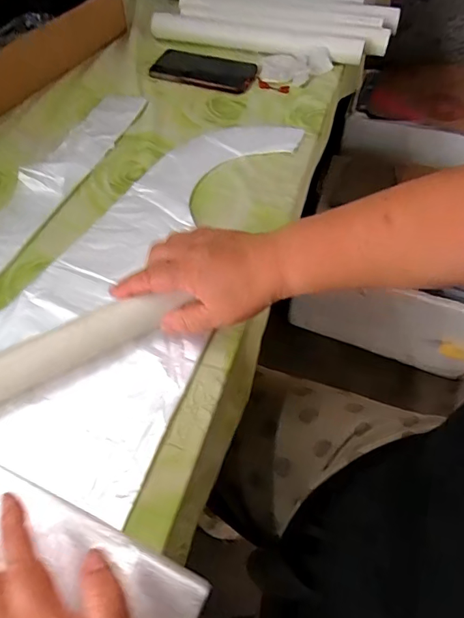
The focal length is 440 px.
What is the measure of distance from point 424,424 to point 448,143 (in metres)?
0.939

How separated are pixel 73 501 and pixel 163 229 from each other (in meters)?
0.294

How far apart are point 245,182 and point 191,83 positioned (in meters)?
0.231

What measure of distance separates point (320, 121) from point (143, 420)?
49.3 cm

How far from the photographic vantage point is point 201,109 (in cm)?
63.6

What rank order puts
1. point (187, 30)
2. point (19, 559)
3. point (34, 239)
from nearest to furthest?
1. point (19, 559)
2. point (34, 239)
3. point (187, 30)

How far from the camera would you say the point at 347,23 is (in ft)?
2.358

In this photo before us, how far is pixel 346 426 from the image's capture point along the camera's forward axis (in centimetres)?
47.8

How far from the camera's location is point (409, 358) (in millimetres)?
1129

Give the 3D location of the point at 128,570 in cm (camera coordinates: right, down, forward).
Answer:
(-7.3, 18.4, 31.7)

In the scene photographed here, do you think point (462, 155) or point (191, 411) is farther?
point (462, 155)

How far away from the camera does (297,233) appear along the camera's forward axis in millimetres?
366

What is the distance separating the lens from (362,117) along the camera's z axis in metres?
1.144

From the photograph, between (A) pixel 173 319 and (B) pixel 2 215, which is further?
(B) pixel 2 215

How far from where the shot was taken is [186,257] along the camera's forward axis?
391mm

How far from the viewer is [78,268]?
1.553ft

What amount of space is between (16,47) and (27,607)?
607mm

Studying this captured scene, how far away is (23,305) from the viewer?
0.449 m

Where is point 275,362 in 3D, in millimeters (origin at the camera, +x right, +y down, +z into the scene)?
(113, 139, 1177)

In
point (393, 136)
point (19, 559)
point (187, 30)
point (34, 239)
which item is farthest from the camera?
point (393, 136)

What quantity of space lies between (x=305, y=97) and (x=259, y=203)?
0.237 m

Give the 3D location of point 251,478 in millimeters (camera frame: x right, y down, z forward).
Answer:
(21, 187, 496)

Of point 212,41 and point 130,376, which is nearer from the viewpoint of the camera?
point 130,376
